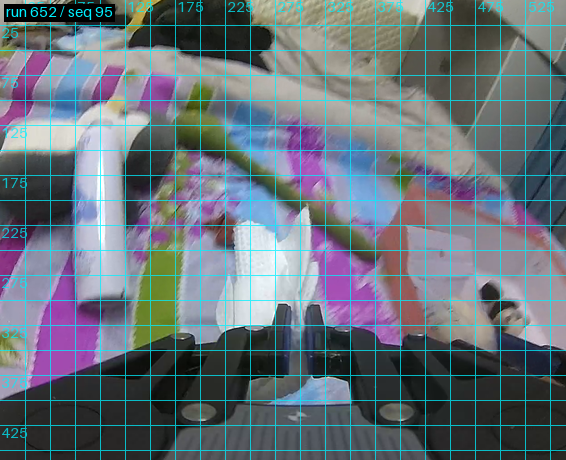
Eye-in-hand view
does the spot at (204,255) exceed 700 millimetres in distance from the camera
No
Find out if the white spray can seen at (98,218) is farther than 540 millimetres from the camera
No
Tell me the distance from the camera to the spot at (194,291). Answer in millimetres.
358 millimetres
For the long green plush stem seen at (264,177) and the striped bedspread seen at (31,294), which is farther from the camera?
The long green plush stem
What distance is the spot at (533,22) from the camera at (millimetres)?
1277 millimetres
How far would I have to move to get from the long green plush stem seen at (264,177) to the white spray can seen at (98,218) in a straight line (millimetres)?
300 millimetres
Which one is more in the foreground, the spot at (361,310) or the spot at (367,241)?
The spot at (361,310)
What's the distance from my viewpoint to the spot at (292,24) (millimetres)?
1653 millimetres
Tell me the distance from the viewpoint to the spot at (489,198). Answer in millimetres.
805 millimetres
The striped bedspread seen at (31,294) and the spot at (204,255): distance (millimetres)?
215 millimetres
